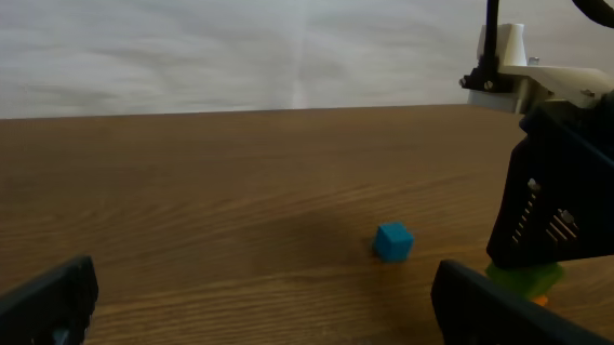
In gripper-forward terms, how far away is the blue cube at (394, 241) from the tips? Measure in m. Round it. Looks like 0.20 m.
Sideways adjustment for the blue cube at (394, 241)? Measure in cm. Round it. 12 cm right, roughly.
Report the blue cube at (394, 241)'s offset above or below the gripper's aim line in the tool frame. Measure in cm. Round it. The gripper should go 15 cm down.
